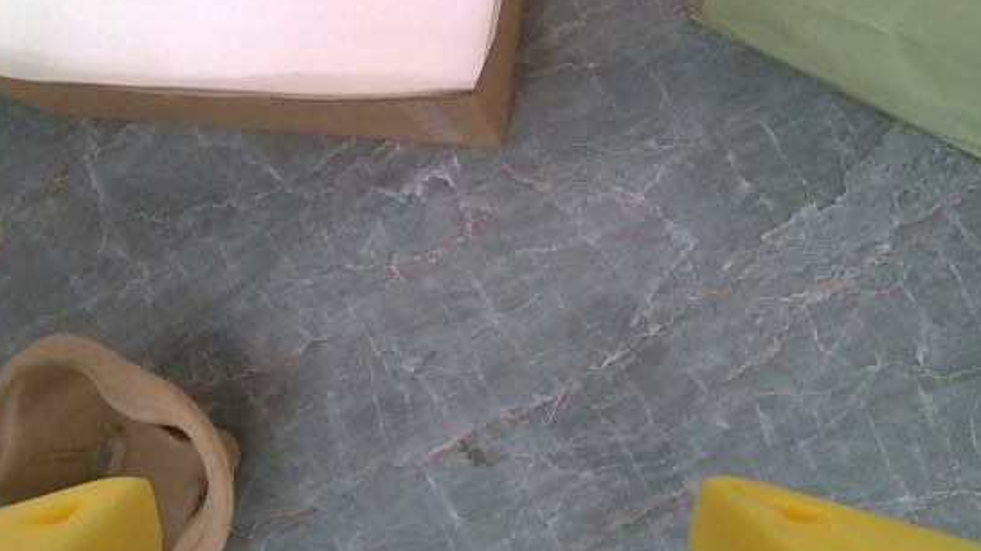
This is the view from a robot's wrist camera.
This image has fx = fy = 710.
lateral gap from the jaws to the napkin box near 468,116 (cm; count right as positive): 1.5
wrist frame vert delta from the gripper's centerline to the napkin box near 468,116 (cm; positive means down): -1.1
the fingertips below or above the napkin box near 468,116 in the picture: below
